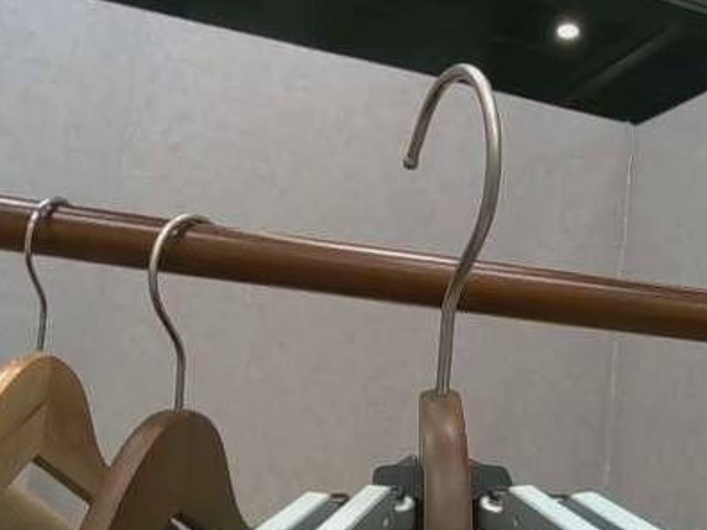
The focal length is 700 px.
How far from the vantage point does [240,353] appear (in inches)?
34.92

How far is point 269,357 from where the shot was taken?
892 millimetres

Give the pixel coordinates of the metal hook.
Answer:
[493, 174]

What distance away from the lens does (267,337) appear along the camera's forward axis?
2.932ft

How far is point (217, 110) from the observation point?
91.0 centimetres

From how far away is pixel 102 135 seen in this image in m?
0.88

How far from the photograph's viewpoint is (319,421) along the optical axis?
89.5 centimetres

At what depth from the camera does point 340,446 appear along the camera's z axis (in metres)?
0.90

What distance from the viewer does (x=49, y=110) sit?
34.58 inches
